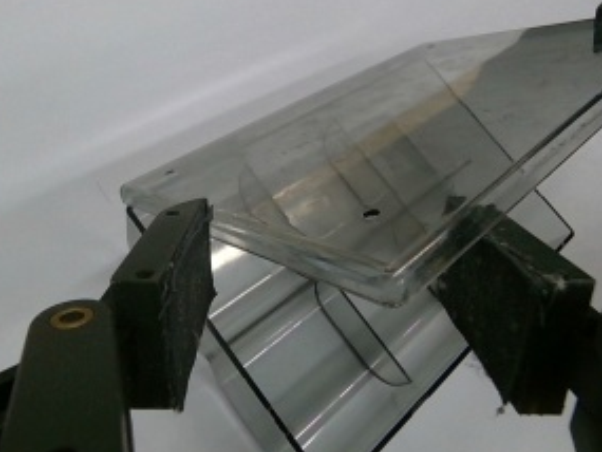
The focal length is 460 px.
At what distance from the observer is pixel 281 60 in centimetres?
28.2

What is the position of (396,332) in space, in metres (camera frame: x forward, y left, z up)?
(0.231, -0.047, -0.053)

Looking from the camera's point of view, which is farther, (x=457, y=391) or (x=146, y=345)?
(x=457, y=391)

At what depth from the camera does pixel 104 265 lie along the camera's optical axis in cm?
19.6

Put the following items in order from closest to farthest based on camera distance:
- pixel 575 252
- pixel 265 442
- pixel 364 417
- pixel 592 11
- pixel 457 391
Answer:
pixel 265 442 < pixel 364 417 < pixel 457 391 < pixel 575 252 < pixel 592 11

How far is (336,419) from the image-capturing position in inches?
8.01

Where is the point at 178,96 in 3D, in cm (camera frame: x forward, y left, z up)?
(24.6, 6.7, 7.0)

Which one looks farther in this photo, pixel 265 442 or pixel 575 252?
pixel 575 252

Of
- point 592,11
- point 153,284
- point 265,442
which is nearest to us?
point 153,284

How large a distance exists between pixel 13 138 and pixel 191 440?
156 millimetres

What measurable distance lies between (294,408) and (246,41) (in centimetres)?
21.1

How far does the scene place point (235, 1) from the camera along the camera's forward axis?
290mm

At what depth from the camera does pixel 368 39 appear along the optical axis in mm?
318

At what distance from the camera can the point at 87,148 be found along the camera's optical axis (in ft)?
0.706

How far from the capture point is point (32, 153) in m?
0.205

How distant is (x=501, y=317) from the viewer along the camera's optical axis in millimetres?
77

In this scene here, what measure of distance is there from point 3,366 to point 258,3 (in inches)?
9.87

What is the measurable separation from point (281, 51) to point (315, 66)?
0.023 meters

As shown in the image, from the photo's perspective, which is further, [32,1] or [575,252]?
[575,252]

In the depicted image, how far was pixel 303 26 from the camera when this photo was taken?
302mm

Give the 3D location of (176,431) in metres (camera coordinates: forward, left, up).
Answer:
(0.180, 0.050, -0.082)

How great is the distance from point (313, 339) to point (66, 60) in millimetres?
189

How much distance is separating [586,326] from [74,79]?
241mm
